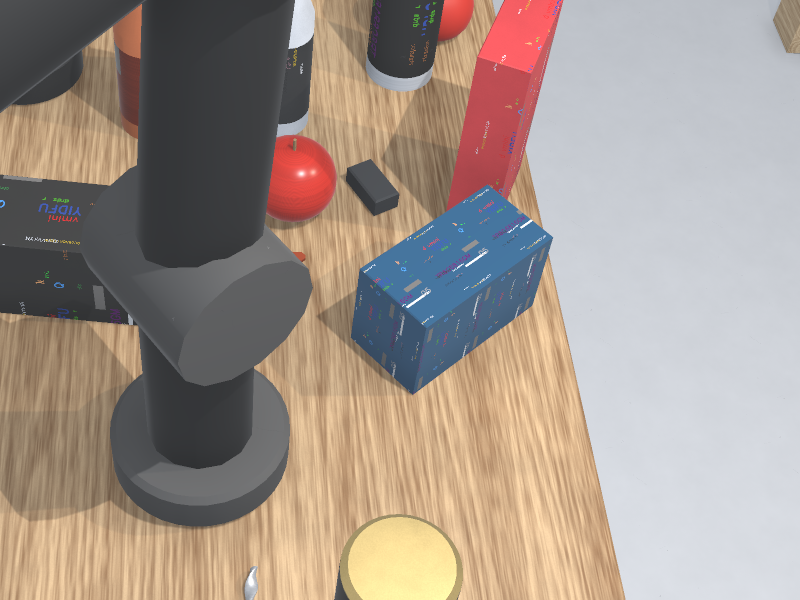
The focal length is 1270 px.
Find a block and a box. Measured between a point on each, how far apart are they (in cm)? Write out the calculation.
Block: pixel (372, 187), depth ~ 98.5 cm
Box: pixel (448, 287), depth ~ 85.1 cm
Gap in the image plane ~ 9.5 cm
Depth gap = 98.5 - 85.1 = 13.4 cm
Total distance = sqrt(gap in the image plane**2 + depth gap**2) = sqrt(9.5**2 + 13.4**2) = 16.4 cm
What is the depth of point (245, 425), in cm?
79.1
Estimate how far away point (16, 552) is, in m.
0.786
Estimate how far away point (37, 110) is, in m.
1.022
